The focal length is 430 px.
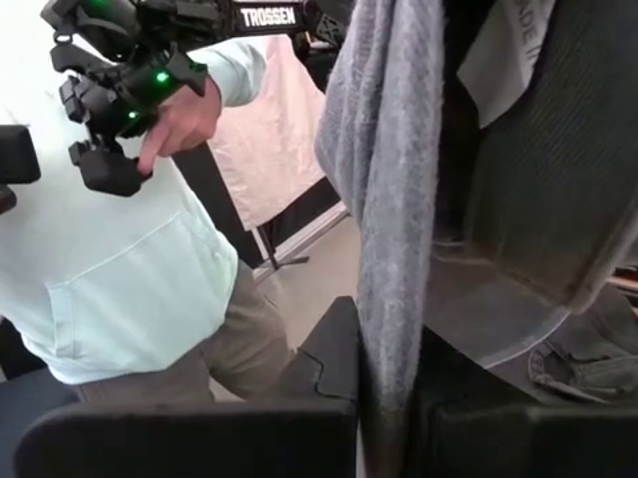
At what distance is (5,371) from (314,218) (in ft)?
5.812

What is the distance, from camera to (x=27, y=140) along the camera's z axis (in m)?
0.411

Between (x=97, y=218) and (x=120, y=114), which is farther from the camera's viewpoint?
(x=97, y=218)

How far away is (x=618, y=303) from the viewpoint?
53.2 centimetres

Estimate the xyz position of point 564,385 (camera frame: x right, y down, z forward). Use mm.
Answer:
(284, 170, 491)

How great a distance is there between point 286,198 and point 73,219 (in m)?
2.005

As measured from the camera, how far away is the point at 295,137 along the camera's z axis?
2532 millimetres

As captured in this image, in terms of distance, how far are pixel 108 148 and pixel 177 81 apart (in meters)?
0.101

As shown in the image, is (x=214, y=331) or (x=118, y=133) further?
(x=214, y=331)

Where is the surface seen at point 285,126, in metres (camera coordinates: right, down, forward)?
(-0.195, -0.645, 2.468)

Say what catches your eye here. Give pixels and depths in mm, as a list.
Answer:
- person (145, 266): 630 mm

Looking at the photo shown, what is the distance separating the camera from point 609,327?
53.0 centimetres

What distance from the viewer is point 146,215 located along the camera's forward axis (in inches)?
24.22

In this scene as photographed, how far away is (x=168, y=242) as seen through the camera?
64.6 centimetres

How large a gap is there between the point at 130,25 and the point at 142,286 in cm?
37.5

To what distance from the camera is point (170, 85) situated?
0.412m

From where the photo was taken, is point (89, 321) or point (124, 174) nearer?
point (124, 174)

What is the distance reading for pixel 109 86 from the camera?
41.5cm
